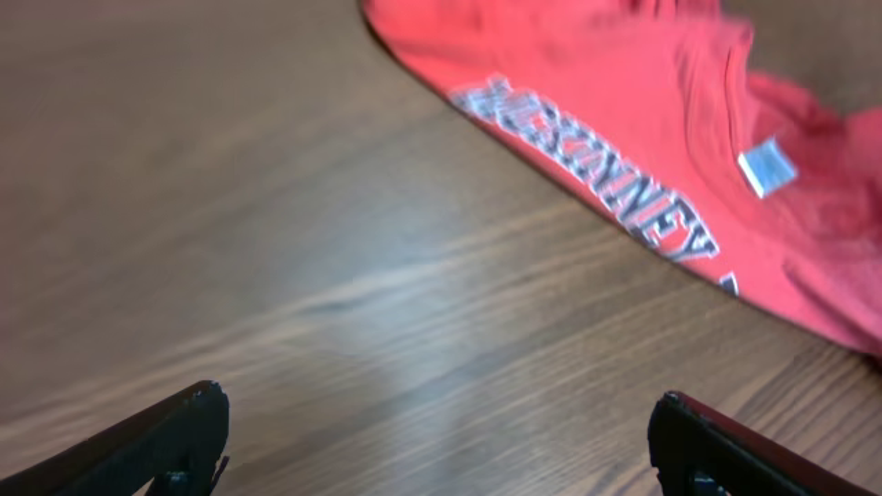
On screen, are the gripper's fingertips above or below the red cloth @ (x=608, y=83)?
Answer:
below
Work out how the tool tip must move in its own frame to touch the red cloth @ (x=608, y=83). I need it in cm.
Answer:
right 12.7; up 3.6; forward 29.2
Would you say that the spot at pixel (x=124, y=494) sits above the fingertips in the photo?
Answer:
no
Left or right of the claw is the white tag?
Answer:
right
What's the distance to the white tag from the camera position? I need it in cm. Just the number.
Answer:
32.6
